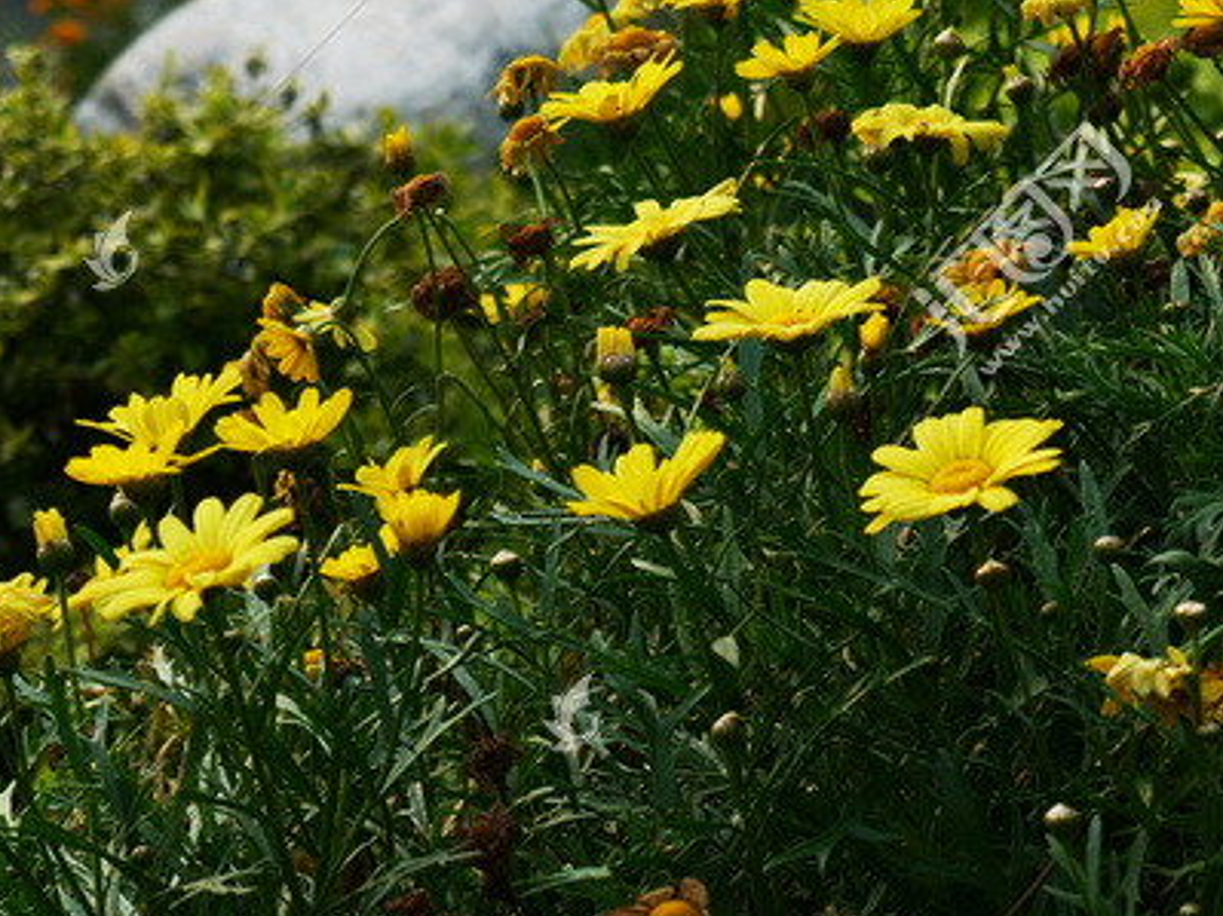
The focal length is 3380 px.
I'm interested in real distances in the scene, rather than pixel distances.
the spot at pixel x=648, y=571–the spot at pixel x=614, y=595 distance - 1.7 centimetres
lens-to-yellow daisy flower at x=200, y=559 distance - 96.2 centimetres
estimated depth of the spot at pixel x=648, y=571 - 103.6 centimetres
camera range to the spot at pixel x=614, y=595 - 104.6 centimetres
